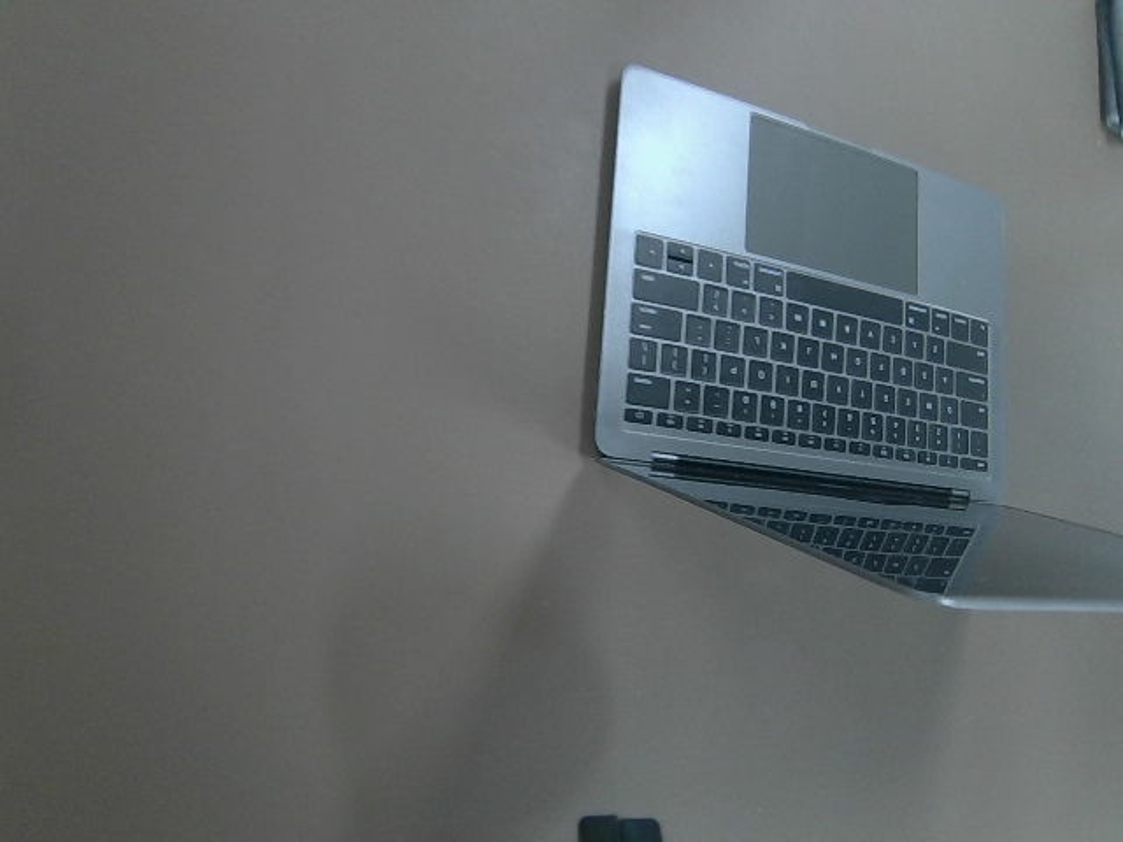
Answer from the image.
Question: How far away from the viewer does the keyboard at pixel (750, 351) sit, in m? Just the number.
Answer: 0.452

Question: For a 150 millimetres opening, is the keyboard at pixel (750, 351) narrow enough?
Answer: Yes.

